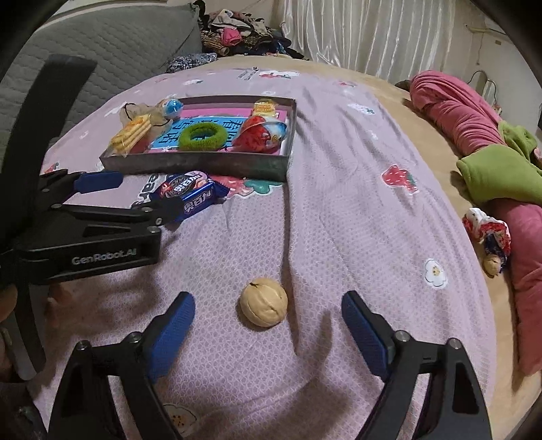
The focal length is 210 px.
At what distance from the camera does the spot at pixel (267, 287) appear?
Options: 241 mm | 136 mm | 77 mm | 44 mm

136 mm

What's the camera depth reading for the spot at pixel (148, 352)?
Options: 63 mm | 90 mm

63 mm

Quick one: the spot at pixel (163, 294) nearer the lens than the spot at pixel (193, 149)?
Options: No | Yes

Yes

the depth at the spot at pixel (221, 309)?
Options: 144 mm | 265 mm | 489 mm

144 mm

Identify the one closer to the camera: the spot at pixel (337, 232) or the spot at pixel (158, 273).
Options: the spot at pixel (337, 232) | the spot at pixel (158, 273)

the spot at pixel (158, 273)

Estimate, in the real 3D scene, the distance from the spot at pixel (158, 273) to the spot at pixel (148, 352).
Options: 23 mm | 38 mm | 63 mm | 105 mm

105 mm

